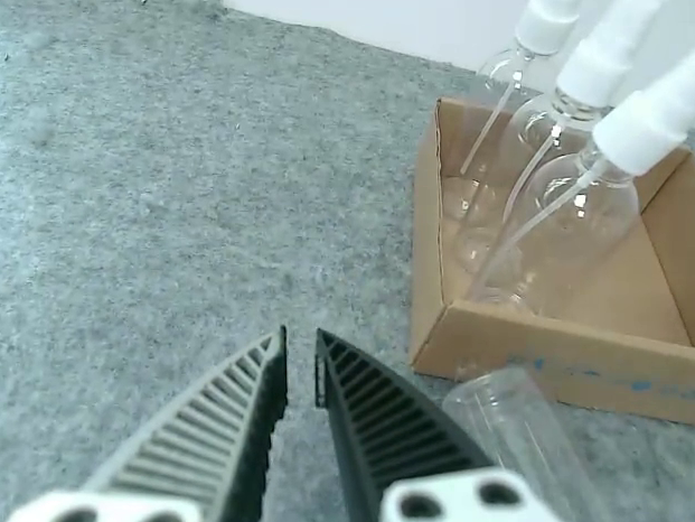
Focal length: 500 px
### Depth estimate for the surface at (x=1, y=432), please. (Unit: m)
The surface at (x=1, y=432) sits about 0.22 m away.

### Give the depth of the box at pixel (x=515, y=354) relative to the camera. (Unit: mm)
Depth: 247 mm.

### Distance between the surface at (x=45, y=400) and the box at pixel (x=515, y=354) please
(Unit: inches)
roughly 9 in

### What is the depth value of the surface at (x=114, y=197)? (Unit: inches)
Close to 12 in.

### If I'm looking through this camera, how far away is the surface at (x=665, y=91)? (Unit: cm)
Roughly 18 cm from the viewpoint.

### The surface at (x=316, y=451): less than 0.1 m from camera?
No

